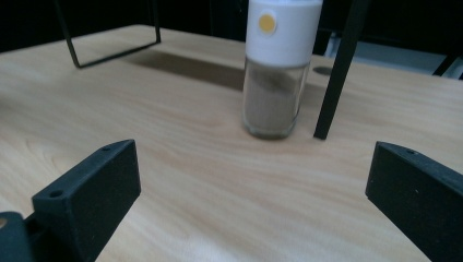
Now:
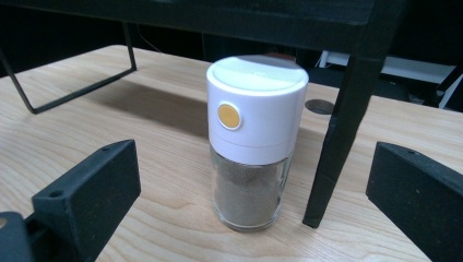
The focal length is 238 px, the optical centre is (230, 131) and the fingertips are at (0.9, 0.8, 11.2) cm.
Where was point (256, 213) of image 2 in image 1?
[278, 116]
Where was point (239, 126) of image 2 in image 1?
[273, 32]
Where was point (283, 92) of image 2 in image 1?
[308, 3]
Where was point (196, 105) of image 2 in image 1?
[216, 66]
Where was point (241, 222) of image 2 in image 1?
[267, 126]
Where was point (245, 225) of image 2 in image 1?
[269, 129]
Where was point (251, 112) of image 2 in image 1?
[285, 18]
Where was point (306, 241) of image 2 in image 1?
[316, 147]
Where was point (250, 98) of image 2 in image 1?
[282, 8]
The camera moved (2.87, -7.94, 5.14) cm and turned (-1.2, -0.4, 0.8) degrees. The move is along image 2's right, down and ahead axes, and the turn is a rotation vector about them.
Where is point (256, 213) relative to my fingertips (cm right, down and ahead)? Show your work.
In image 1: (278, 116)
Lens distortion: small
With the camera's turn undone = (278, 116) rotated by (1.2, 0.4, -0.8) degrees = (280, 110)
Disparity in y = 110 - 213 = -103 px
Pixels from centre = 110 - 131 = -21 px
Depth = (focal length * move down - pixels from centre * move ahead) / disparity = (238 * (-7.94) - (-21) * 5.14) / (-103) = (-1889.72 - (-107.94)) / (-103) = -1781.78 / (-103) = 17.3 cm
Right of the camera = (x - centre x) * depth / focal length = (256 - 230) * 17.3 / 238 = 1.9 cm
Down from the camera = (y - centre y) * depth / focal length = (213 - 131) * 17.3 / 238 = 6.0 cm
Offset = (right, down, depth) - fingertips = (1.9, 6.0, 17.3) - (0.9, 0.8, 11.2) = (1.0, 5.2, 6.1) cm
Between the fingers? no
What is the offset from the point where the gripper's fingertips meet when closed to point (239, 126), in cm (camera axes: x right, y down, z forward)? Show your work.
In image 1: (273, 32)
Lens distortion: small
With the camera's turn undone = (273, 32) rotated by (1.2, 0.4, -0.8) degrees = (274, 25)
Disparity in y = 25 - 126 = -101 px
Pixels from centre = 25 - 131 = -106 px
Depth = (focal length * move down - pixels from centre * move ahead) / disparity = (238 * (-7.94) - (-106) * 5.14) / (-101) = (-1889.72 - (-544.84)) / (-101) = -1344.88 / (-101) = 13.3 cm
Right of the camera = (x - centre x) * depth / focal length = (239 - 230) * 13.3 / 238 = 0.5 cm
Down from the camera = (y - centre y) * depth / focal length = (126 - 131) * 13.3 / 238 = -0.3 cm
Offset = (right, down, depth) - fingertips = (0.5, -0.3, 13.3) - (0.9, 0.8, 11.2) = (-0.4, -1.1, 2.1) cm
Between the fingers? no
